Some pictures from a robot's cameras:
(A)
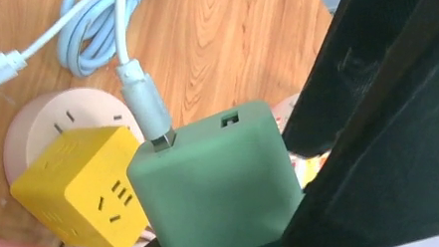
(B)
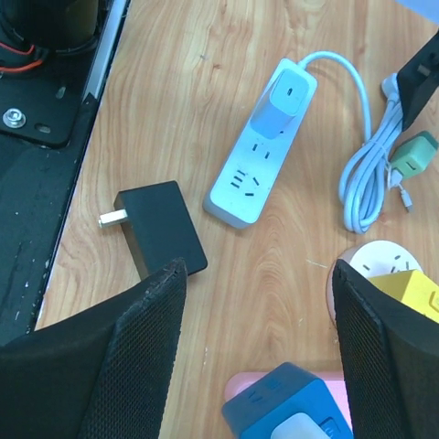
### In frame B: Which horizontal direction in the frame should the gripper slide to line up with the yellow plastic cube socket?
right

